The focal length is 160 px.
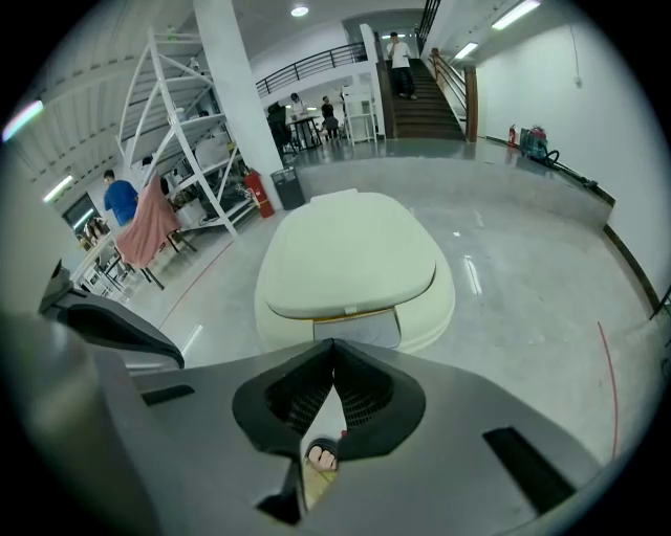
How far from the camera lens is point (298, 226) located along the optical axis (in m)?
0.225

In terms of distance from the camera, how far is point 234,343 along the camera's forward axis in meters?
0.521

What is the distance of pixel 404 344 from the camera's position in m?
0.108

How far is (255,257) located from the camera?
3.000 ft

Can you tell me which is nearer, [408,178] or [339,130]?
[408,178]

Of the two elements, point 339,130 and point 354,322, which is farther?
point 339,130

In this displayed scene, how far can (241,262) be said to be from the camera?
91.1 centimetres

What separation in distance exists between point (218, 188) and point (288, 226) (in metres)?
2.090

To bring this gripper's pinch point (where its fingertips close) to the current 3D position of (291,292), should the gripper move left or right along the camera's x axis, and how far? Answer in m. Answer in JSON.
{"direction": "left", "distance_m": 0.033}

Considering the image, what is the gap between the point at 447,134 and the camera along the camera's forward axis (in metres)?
1.818

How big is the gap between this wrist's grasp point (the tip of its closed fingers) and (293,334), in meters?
0.034

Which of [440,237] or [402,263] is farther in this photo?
[440,237]

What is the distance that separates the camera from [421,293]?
4.67 inches

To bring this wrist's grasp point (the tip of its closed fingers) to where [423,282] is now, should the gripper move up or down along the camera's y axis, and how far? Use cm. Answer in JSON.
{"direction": "up", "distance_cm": 3.9}

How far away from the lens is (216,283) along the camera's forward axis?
0.819 m

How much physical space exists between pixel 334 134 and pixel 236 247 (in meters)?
5.438

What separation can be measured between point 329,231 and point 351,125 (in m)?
2.653

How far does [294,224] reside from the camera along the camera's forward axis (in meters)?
0.234

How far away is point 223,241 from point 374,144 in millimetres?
1976

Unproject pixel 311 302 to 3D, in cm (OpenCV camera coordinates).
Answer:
(-2.0, 3.1, 12.9)

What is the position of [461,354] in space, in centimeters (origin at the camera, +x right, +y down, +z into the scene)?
(36.6, 26.0, 35.1)

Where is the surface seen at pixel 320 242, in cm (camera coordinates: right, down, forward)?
(-1.9, -2.7, 18.6)

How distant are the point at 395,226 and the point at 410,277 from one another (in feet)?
0.260

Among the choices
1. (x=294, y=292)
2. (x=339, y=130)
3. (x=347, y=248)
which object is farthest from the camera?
(x=339, y=130)

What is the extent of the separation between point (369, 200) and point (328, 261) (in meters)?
0.148

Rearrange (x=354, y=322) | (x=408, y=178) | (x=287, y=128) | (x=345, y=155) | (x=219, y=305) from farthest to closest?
(x=287, y=128) → (x=345, y=155) → (x=408, y=178) → (x=219, y=305) → (x=354, y=322)

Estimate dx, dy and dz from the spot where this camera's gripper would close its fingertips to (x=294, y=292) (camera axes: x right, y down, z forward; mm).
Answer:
(-31, -28, 33)
